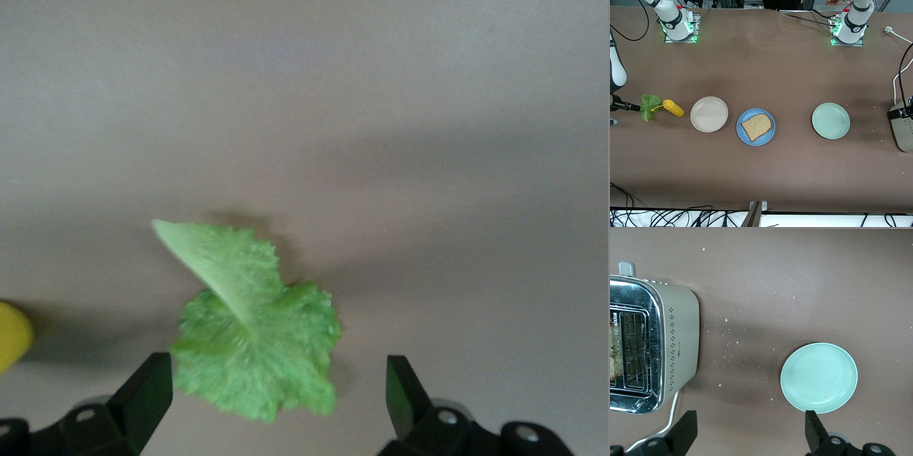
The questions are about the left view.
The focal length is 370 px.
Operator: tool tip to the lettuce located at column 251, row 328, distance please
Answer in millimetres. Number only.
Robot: 67
